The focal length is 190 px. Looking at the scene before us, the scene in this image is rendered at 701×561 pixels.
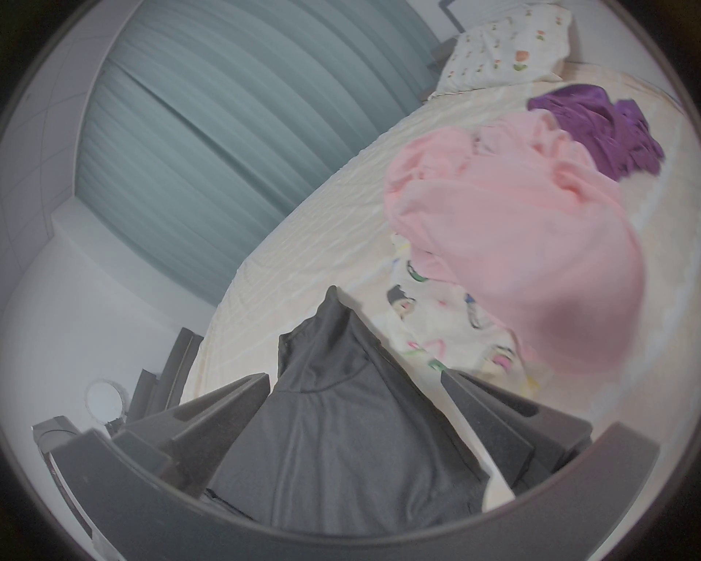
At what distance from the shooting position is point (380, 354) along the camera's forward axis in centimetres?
16.1

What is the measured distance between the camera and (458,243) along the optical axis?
0.327 ft

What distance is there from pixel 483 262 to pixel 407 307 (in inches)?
3.01

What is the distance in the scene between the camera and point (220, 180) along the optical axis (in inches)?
47.87

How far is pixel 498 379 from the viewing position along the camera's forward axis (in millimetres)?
77

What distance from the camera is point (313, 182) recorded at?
128.1 cm

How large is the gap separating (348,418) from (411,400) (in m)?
0.074

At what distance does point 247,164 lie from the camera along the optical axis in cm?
115.3

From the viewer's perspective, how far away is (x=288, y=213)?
4.727 ft

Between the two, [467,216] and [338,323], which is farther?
[338,323]

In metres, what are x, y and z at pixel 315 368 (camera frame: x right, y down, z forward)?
(-0.039, 0.100, 0.202)

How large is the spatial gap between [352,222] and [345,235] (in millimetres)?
38

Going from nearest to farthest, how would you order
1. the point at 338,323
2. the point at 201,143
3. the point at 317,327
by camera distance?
1. the point at 338,323
2. the point at 317,327
3. the point at 201,143

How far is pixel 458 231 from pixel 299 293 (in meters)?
0.326

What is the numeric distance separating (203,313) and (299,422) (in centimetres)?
258.7

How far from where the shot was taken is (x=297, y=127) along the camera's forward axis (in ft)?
3.324

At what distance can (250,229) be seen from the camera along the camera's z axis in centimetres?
153.9

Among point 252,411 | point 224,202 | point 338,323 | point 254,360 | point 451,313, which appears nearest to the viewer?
point 252,411

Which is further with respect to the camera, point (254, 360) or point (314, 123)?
point (314, 123)

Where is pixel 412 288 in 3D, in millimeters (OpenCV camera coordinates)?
(56, 7, 163)

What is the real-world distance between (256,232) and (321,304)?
157.9cm

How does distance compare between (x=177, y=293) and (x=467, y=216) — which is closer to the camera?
(x=467, y=216)

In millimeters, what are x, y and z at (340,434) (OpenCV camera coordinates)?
(-9, 144, 148)
